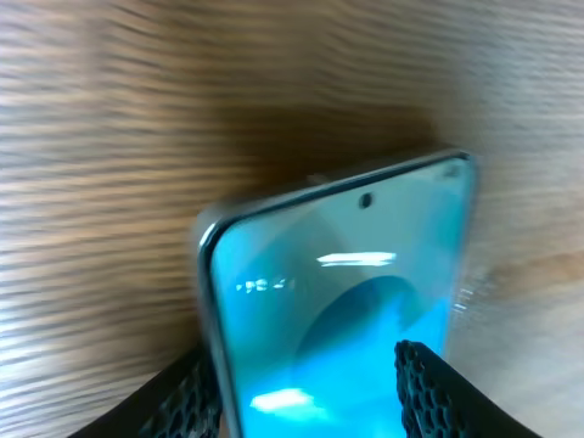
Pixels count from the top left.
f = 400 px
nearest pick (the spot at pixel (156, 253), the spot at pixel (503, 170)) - The spot at pixel (156, 253)
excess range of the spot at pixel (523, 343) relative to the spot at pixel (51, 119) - 9.4 centimetres
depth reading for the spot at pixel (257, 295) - 7.8 centimetres
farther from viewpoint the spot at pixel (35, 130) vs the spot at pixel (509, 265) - The spot at pixel (509, 265)
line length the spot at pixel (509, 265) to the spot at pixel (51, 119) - 13.6 centimetres
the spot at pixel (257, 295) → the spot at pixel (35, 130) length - 4.7 centimetres
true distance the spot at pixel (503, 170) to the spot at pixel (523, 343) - 9.0 centimetres
